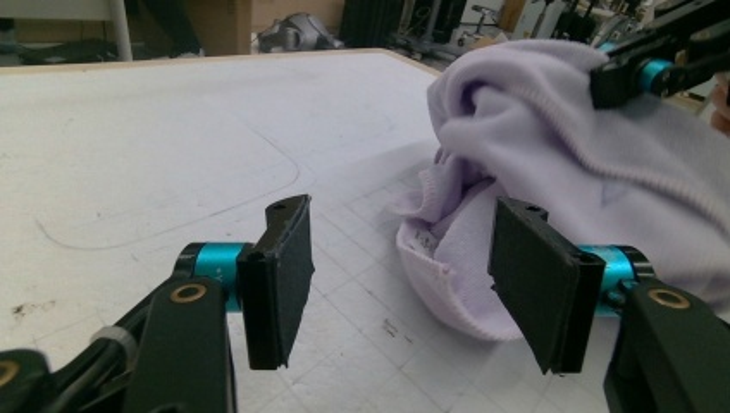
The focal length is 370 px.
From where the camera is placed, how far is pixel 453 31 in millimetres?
3509

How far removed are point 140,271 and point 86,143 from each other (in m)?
0.124

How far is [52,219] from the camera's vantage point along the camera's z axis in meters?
0.179

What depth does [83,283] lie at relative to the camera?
0.155 meters

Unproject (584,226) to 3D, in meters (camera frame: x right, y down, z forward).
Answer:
(0.091, 0.009, 0.153)

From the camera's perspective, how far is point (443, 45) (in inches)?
128.56

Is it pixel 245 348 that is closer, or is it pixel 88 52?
pixel 245 348

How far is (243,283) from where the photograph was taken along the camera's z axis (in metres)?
0.069

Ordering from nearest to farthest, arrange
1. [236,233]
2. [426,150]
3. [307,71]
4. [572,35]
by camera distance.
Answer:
[236,233] < [426,150] < [307,71] < [572,35]

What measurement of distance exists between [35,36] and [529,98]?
2356 mm

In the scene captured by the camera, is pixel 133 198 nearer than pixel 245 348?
No

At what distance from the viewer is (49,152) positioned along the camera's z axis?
22.0 centimetres

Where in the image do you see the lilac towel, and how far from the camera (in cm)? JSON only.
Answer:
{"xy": [419, 234], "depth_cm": 21.0}

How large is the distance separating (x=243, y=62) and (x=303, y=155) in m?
0.214

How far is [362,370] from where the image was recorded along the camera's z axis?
14.7 cm

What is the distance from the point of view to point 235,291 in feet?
0.235

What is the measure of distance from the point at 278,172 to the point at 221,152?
4.4cm

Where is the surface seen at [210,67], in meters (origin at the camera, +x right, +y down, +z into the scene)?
(-0.159, -0.143, 0.387)
